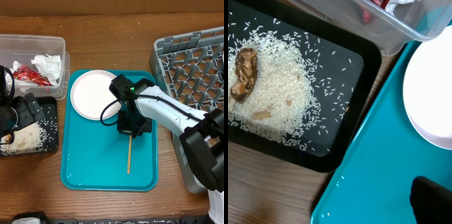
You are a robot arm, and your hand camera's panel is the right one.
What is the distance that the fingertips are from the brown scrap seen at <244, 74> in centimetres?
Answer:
approximately 20.9 cm
